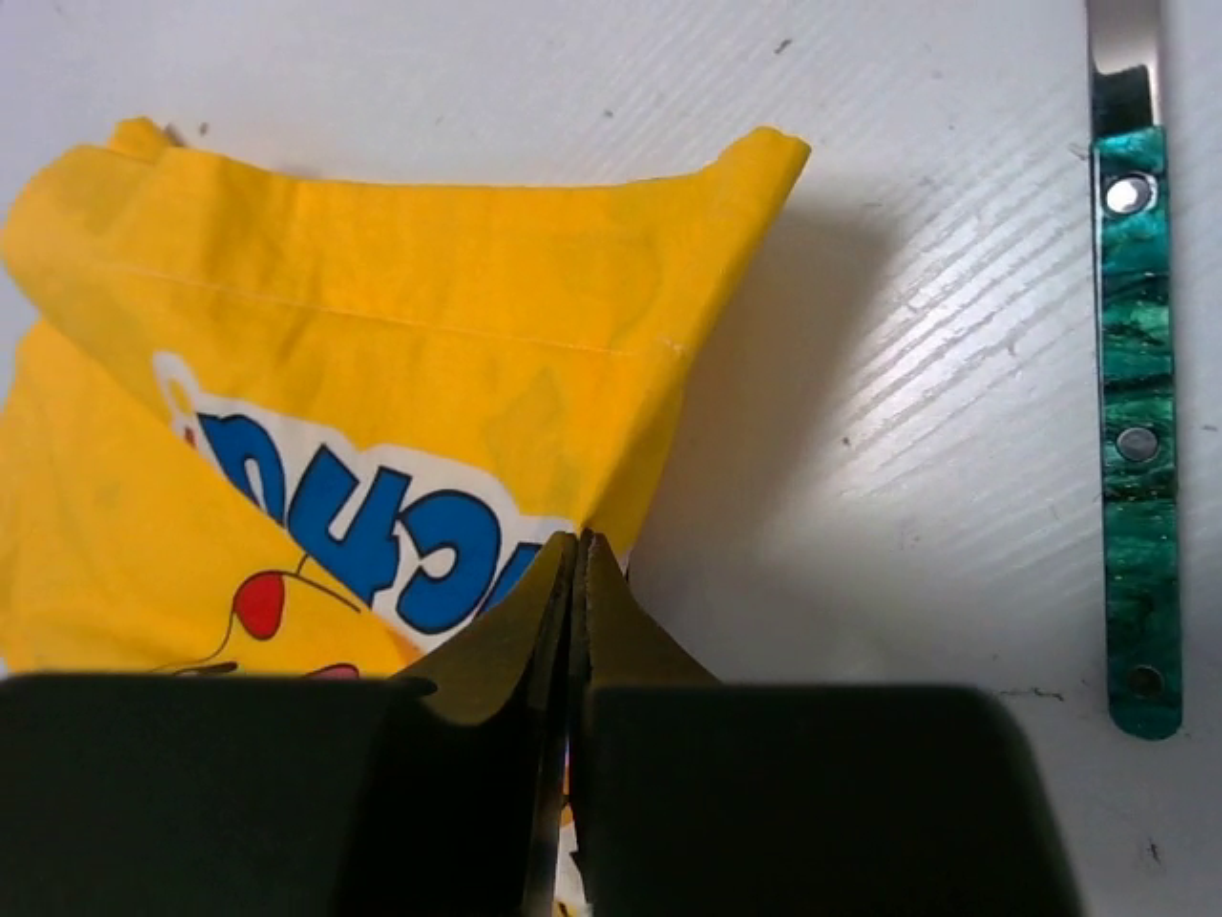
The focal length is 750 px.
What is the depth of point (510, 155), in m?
0.230
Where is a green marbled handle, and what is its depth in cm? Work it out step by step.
Position in the image: (1135, 239)
Edge pixels: (1129, 135), (1146, 738)
Apparent size = √((1146 − 1129)² + (738 − 135)²) = 603 px
Actual size ≈ 11.5 cm
Distance = focal length × actual size ÷ apparent size = 750 × 11.5 ÷ 603 = 14.3 cm
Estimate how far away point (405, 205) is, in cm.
24.8
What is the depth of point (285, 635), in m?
0.301
